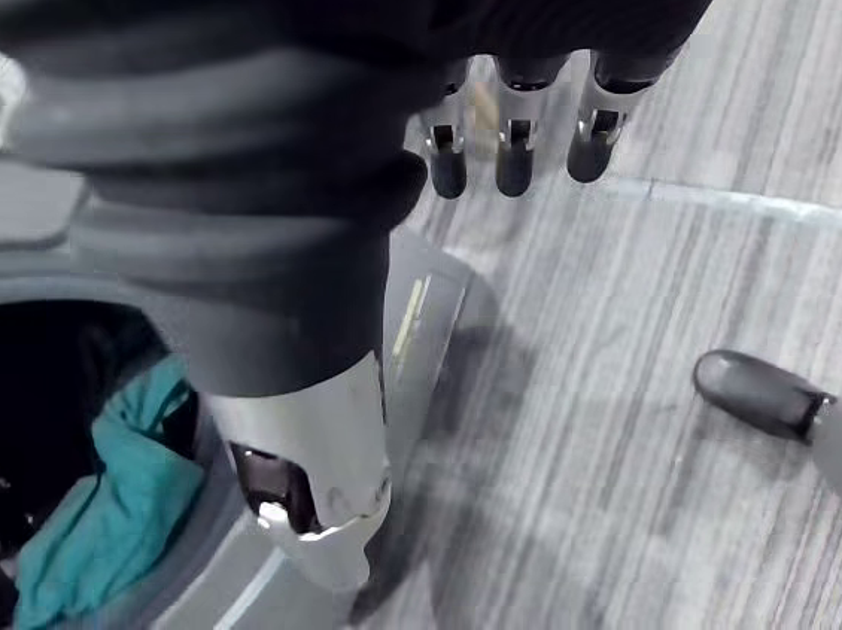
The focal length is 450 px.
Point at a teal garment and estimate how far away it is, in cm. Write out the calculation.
Pixel: (106, 533)
Opposite edges: (77, 483), (170, 535)
Apparent span = √((170 − 77)² + (535 − 483)²) = 107 px
True span ≈ 8.4 cm
Distance = focal length × true span ÷ apparent span = 450 × 8.4 ÷ 107 = 35.3 cm
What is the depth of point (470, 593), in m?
0.57
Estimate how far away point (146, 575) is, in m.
0.36
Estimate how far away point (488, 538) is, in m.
0.57
